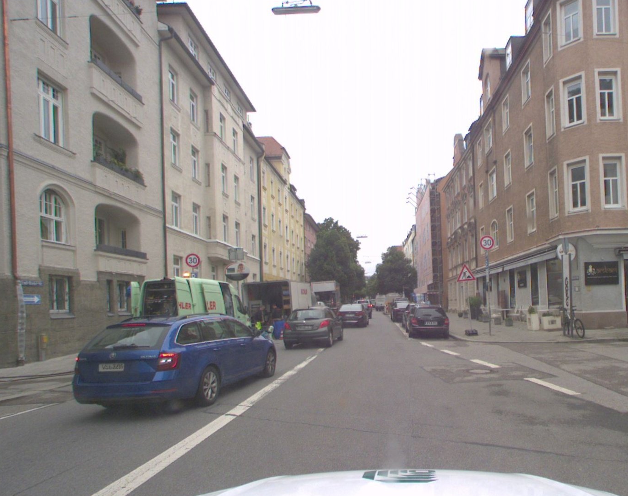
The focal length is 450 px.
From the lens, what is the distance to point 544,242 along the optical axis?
65.8ft

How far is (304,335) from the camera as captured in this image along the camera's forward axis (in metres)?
15.5

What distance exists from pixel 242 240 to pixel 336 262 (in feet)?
93.5

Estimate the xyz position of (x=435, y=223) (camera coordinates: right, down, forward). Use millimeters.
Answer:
(16595, -3248, 58455)

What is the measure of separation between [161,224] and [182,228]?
2.42 metres

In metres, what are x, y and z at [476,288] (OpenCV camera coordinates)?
(13.76, 3.33, 35.49)

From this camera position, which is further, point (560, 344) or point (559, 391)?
point (560, 344)

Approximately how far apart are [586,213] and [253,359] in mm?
14420

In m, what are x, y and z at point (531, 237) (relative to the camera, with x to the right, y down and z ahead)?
(11.39, -0.58, 21.83)

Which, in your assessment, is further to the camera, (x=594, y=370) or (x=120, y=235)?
(x=120, y=235)

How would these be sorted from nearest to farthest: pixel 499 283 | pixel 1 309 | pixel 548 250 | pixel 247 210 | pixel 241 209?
1. pixel 1 309
2. pixel 548 250
3. pixel 499 283
4. pixel 241 209
5. pixel 247 210

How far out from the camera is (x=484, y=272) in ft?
101

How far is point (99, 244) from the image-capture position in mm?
23229

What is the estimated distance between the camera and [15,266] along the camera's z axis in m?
15.9

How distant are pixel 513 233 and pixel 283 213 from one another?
3484cm

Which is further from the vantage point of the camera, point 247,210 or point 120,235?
point 247,210

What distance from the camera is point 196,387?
22.3 feet

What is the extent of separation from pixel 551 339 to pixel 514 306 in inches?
549

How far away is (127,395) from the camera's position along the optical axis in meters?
6.29

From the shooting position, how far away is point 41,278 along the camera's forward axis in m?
16.8

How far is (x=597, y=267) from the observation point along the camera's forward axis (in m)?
16.0

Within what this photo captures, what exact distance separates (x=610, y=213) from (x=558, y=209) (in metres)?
2.00

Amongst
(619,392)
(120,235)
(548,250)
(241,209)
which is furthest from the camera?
(241,209)
